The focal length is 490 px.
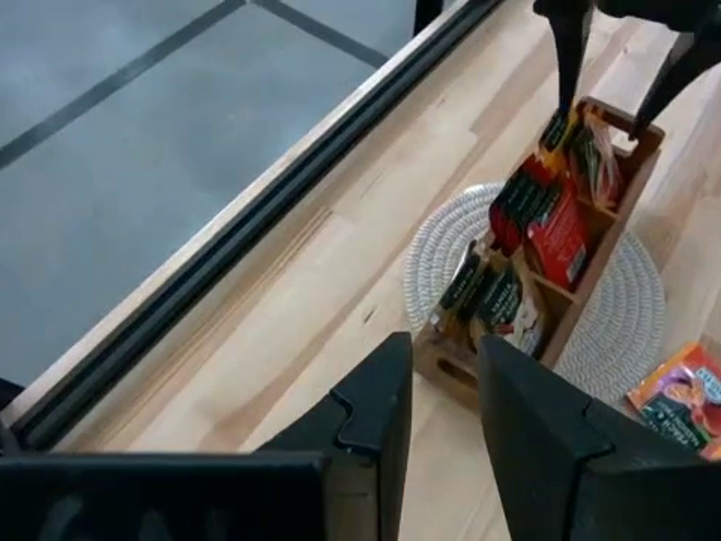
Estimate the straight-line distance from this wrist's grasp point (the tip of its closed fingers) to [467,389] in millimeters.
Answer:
200

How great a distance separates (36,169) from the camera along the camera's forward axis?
1.53 meters

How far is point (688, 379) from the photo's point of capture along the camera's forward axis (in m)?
0.32

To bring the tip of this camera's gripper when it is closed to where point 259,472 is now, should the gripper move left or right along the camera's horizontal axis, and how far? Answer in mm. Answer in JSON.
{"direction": "left", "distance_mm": 28}

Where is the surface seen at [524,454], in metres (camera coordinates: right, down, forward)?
(0.026, 0.029, 0.074)

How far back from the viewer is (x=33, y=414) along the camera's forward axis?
1.043ft

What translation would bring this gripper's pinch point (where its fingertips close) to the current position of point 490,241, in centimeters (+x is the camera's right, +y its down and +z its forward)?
(6.4, -3.9, 20.2)

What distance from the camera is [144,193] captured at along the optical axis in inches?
58.24

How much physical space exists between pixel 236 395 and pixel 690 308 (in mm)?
340

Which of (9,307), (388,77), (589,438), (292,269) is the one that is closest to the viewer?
(589,438)

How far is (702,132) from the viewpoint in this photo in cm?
43.4

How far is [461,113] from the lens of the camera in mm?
453

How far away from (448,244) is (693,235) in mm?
210

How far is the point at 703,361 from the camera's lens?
324 mm

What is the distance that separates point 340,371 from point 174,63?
68.11 inches

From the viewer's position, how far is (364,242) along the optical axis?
0.39m

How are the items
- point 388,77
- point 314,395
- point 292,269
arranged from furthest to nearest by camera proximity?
point 388,77 → point 292,269 → point 314,395

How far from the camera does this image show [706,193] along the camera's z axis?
401 millimetres

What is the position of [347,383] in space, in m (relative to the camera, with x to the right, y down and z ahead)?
(-0.002, 0.018, 0.079)

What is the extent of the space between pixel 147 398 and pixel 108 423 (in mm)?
26

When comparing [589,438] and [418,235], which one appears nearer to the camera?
[589,438]

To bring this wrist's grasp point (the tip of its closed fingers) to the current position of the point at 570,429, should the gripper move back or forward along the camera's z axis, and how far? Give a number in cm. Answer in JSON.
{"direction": "back", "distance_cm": 4.5}

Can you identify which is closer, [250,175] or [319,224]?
[319,224]

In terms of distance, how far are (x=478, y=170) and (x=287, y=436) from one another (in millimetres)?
389

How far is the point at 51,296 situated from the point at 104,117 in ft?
2.07

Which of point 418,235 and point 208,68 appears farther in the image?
point 208,68

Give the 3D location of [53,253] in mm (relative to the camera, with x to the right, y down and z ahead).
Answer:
(-822, -46, 1390)
